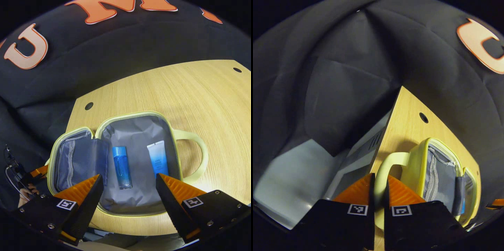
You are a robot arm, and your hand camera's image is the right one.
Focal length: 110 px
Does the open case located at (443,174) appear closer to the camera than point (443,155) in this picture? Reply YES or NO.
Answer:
YES
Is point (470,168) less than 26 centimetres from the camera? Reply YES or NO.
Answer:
NO
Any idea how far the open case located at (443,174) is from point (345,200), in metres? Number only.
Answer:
0.257
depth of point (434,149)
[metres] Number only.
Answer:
0.256
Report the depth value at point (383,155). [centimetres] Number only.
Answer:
21.6
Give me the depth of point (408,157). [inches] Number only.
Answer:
7.4
